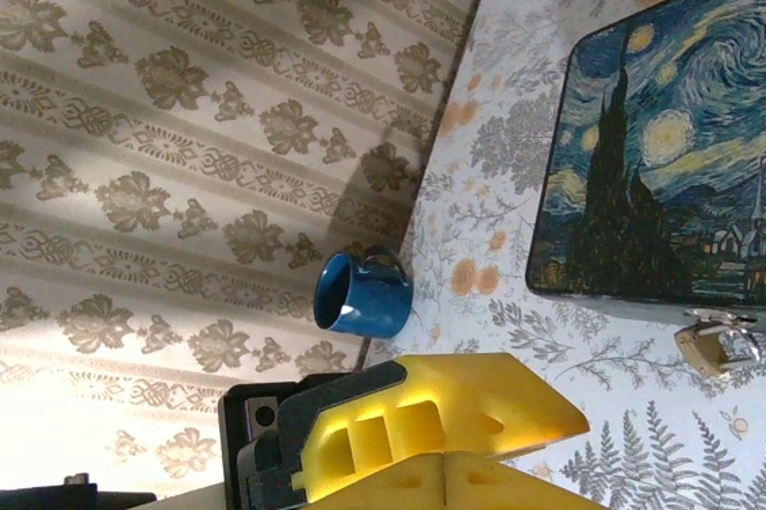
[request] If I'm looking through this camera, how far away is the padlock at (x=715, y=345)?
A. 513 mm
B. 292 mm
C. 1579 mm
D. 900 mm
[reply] B
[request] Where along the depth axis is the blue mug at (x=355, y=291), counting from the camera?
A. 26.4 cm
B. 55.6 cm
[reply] B
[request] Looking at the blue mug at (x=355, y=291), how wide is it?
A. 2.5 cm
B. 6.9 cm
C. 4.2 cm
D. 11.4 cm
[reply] D
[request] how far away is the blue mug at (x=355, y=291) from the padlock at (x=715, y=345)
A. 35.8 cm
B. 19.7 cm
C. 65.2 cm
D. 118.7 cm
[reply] A
